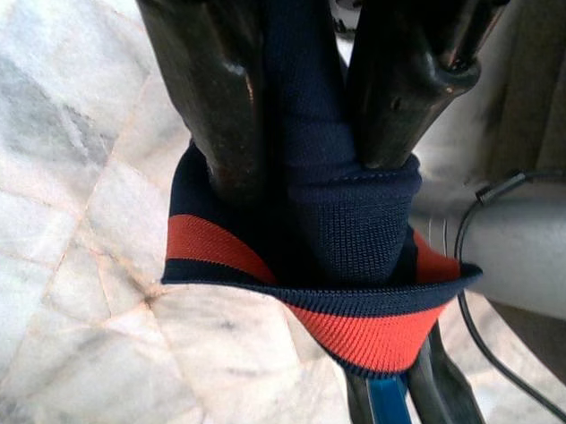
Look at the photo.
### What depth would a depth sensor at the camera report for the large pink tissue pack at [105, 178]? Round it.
no large pink tissue pack visible

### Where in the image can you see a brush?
brush not found

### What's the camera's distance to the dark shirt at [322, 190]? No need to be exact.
about 68 mm

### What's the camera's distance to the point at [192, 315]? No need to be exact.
about 917 mm

